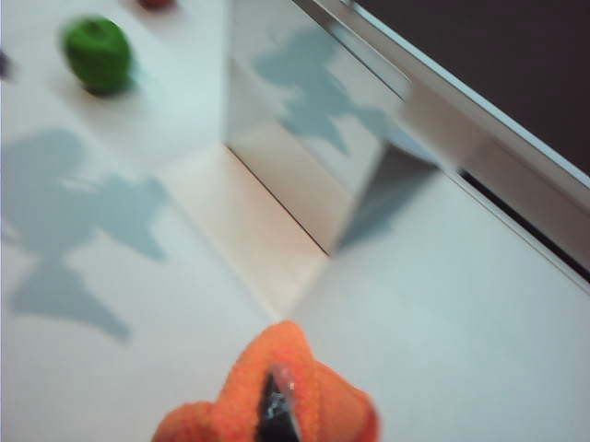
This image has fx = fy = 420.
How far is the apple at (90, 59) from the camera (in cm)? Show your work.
Real size ≈ 7.7 cm
Edges: (70, 70), (128, 41)
Size in pixels = √((128 − 70)² + (70 − 41)²) = 65 px
Distance from the camera = focal length × real size ÷ size in pixels = 420 × 7.7 ÷ 65 = 49.8 cm
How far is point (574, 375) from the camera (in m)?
0.442
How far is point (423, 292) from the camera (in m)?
0.467
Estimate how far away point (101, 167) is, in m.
0.489
